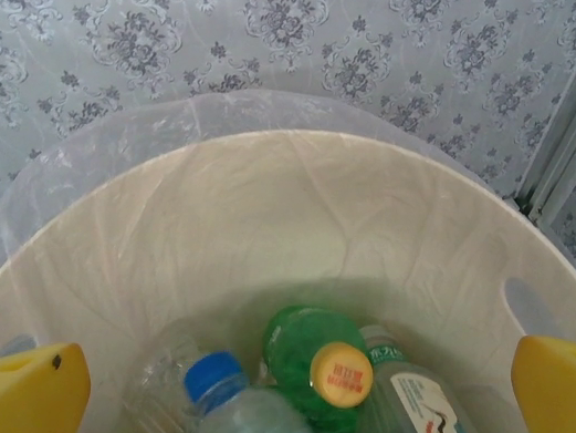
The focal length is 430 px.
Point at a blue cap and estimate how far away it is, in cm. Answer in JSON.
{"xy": [213, 368], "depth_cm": 24.1}
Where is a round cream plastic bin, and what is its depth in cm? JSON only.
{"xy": [223, 230], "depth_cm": 27.2}
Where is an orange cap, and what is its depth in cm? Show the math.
Pixel: (342, 371)
Opposite edges: (314, 356), (368, 392)
Size in the image = sqrt((368 - 314)^2 + (392 - 356)^2) = 65 px
Actual size: about 3.3 cm
Distance = focal length * actual size / size in the image = 430 * 3.3 / 65 = 21.8 cm
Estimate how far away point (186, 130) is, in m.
0.227
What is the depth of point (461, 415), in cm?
23.5
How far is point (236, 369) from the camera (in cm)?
24.4
